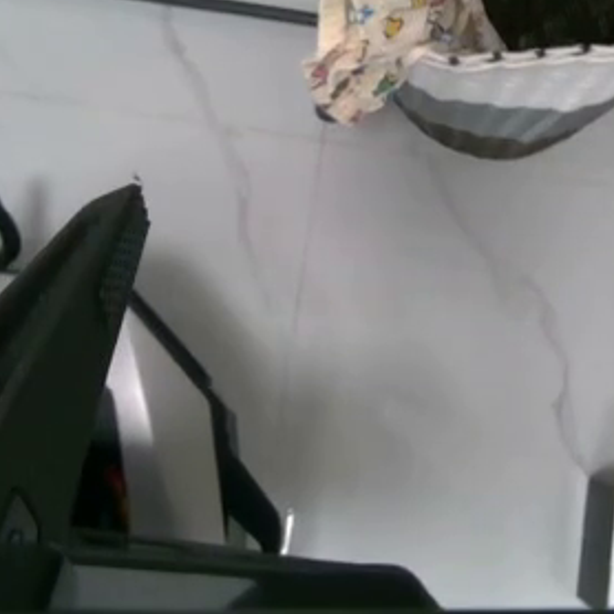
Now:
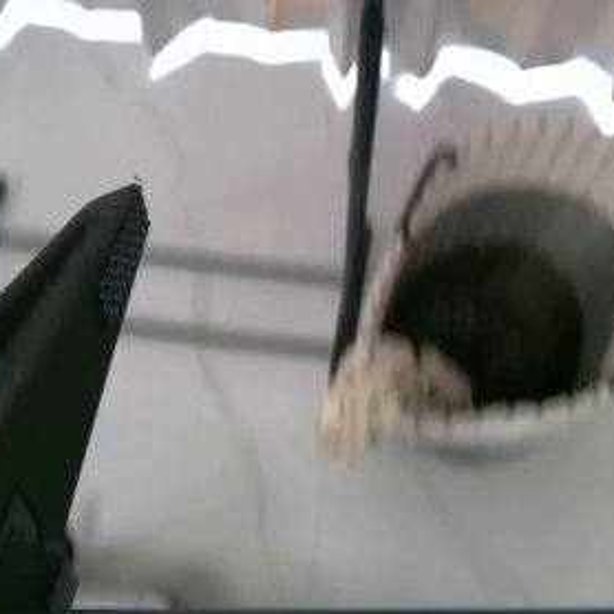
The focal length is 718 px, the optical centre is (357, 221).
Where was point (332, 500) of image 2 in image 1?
[328, 192]
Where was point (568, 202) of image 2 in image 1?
out of view
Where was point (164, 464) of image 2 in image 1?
[125, 147]
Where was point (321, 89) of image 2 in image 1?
out of view
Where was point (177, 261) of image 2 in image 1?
out of view
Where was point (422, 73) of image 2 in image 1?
out of view
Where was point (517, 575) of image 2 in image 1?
[540, 279]
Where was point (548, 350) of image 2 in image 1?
[602, 22]
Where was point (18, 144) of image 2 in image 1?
out of view
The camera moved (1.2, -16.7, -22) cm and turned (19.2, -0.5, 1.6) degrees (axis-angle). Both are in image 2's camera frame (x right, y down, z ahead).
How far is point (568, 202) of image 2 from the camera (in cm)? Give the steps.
Match in image 1: out of view, so can't triangulate
Estimated depth: about 111.2 cm
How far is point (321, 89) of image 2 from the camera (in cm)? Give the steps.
Match in image 1: out of view, so can't triangulate
Estimated depth: about 154.8 cm
